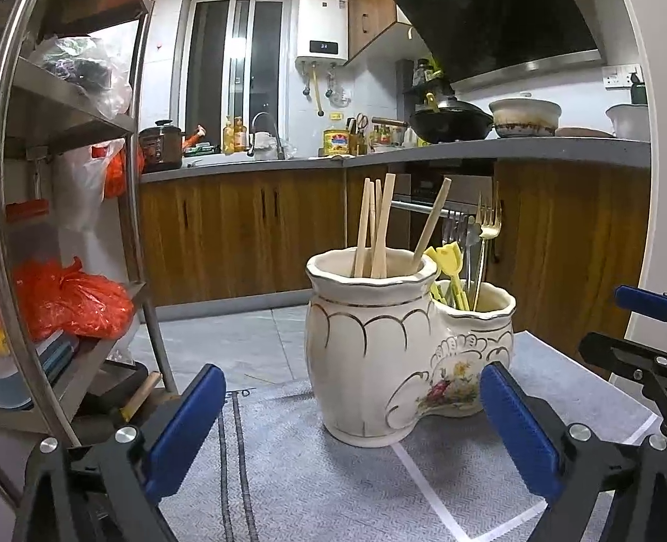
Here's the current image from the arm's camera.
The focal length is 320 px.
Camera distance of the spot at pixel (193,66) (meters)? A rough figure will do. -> About 1.79 meters.
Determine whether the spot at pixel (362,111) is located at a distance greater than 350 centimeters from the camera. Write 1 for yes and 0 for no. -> 0
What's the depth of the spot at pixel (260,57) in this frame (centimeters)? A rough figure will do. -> About 192 centimeters.
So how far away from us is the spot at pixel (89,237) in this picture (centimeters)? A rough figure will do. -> About 99 centimeters.
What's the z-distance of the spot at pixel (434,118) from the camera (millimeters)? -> About 1088 millimeters.
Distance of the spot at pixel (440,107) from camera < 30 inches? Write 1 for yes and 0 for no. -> 0
